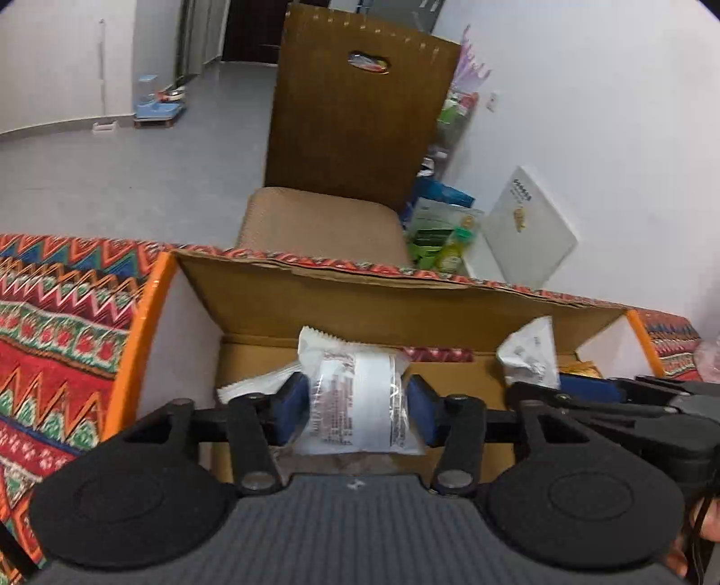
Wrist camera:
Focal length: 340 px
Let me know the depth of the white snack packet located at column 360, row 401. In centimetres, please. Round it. 14 centimetres
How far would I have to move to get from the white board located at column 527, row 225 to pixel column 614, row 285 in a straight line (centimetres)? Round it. 40 centimetres
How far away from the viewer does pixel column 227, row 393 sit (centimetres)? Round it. 15 centimetres
